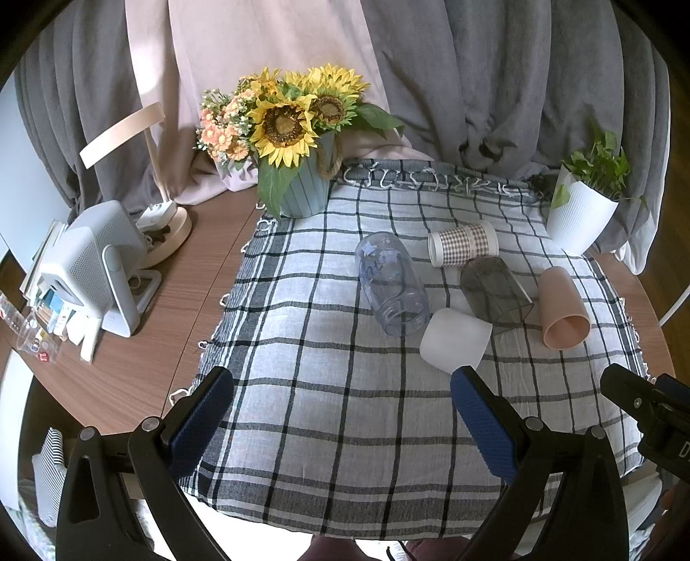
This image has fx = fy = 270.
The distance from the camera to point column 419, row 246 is 16.2in.
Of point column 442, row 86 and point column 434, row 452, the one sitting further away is point column 442, row 86.
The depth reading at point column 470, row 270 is 12.4in.
